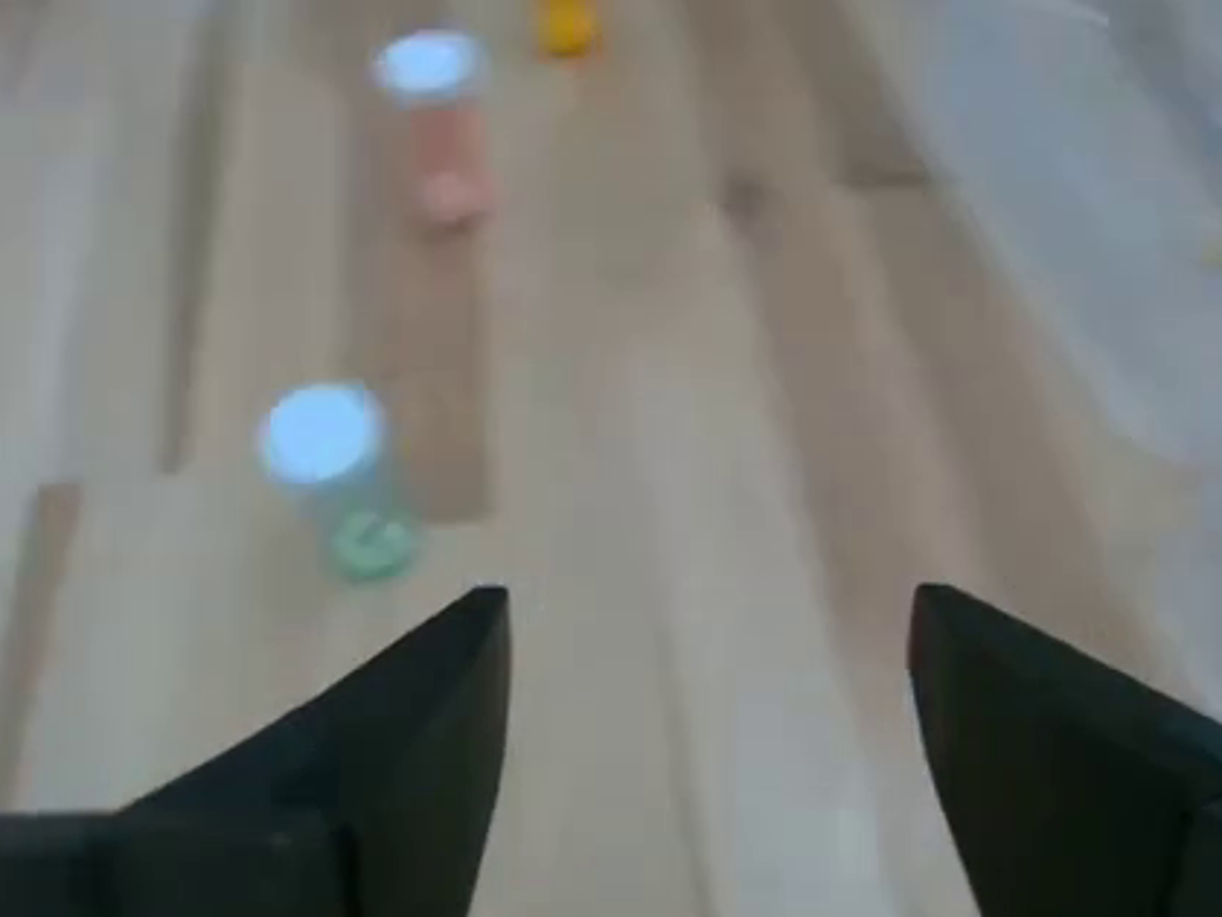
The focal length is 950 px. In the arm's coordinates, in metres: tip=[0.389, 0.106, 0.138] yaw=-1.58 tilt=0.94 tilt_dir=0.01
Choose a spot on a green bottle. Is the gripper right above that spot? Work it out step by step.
Green bottle: at (333, 464)
Going straight down, the gripper lands at: (662, 852)
Offset right in the picture ≈ -0.074 m
Offset up in the picture ≈ 0.070 m
Picture right, in the arm's axes = (cos(yaw), sin(yaw)) = (cos(-1.58), sin(-1.58)) = (-0.009, -1.000)
Picture up, in the arm's axes = (-sin(yaw), cos(yaw)) = (1.000, -0.009)
Move = offset right × picture right + offset up × picture up = -0.074 × (-0.009, -1.000) + 0.070 × (1.000, -0.009) = (0.071, 0.073) m
Goal = tip + move = (0.389, 0.106) + (0.071, 0.073) = (0.460, 0.179) m
Length of the move = √(0.071² + 0.073²) = 0.102 m
Lined up (within 0.02 m)? 0.102 ≥ 0.02, so no
